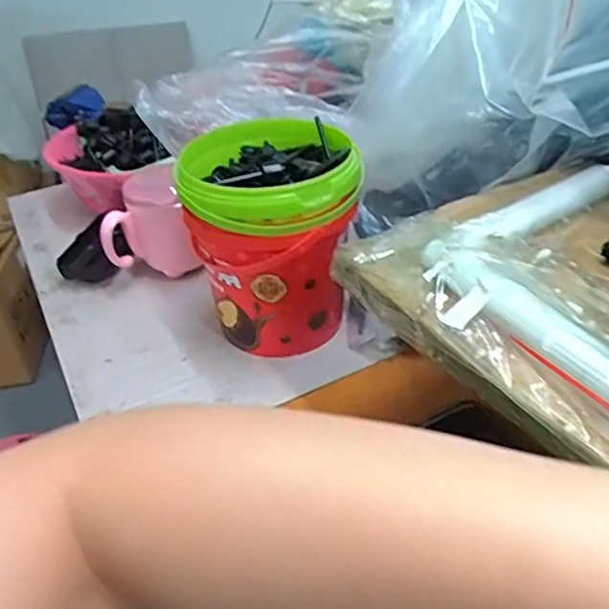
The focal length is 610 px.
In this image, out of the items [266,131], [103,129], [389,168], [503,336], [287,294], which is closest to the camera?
[503,336]

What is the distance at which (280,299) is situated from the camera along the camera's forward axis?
45.5 centimetres

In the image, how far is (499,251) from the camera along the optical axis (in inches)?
12.83

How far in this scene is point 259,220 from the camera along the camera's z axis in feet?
1.313

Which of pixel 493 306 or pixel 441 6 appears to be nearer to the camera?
pixel 493 306

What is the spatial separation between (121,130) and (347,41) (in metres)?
0.272

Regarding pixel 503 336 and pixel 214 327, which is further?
pixel 214 327

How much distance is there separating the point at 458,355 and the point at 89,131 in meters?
0.543

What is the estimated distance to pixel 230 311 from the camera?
48.3 cm

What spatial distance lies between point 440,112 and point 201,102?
0.215 meters

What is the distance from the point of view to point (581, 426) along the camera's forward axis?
0.244 metres

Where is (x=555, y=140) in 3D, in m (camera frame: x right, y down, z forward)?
(0.182, -0.119, 0.441)

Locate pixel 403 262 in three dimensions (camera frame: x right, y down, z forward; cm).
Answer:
(5.5, -2.3, 34.1)

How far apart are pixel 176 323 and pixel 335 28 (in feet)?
1.252

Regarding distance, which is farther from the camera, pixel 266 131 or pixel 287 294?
pixel 266 131

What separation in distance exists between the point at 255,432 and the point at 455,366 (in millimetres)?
147

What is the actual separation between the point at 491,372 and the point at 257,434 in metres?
0.139

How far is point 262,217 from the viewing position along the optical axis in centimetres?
39.9

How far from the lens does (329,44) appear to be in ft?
2.222

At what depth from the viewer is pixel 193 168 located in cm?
46.0

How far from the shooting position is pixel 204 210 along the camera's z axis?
1.334ft

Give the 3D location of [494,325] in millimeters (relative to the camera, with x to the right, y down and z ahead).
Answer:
(90, 10, 288)

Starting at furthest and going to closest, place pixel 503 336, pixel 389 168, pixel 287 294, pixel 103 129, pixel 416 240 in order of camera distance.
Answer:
pixel 103 129, pixel 389 168, pixel 287 294, pixel 416 240, pixel 503 336
